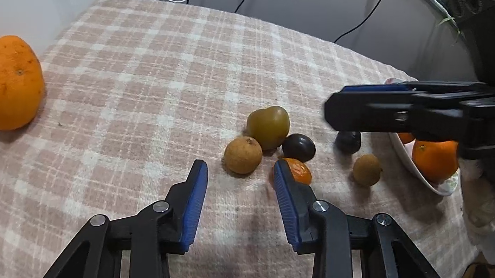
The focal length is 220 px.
Question: Judging by the image, how wide do you think the brown round fruit @ [243, 156] is, in centimeters? Leave out the unit.
Answer: 2.4

Question: please estimate depth for the dark plum @ [300, 147]
Report lengths in centimeters. Leave out the unit.
Answer: 14.9

Question: How far off is the green-brown fruit @ [268, 126] from whoever took this picture, in centimeters? Leave out the unit.
Answer: 14.9

